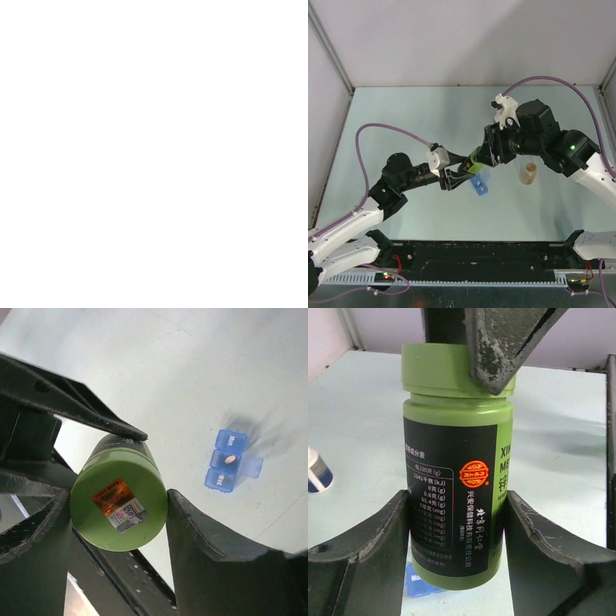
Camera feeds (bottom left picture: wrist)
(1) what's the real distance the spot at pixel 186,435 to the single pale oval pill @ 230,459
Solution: 8.1 centimeters.
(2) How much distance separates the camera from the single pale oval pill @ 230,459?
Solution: 40.3 centimeters.
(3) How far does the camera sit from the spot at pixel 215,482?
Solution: 40.2 centimeters.
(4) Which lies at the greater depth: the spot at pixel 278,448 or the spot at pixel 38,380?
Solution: The spot at pixel 278,448.
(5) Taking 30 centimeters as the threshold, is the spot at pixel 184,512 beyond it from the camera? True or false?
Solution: False.
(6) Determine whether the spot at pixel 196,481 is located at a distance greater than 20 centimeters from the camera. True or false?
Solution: True.
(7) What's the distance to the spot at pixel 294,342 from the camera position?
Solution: 40.9 centimeters.
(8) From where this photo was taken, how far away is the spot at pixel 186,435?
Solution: 44.6 centimeters.
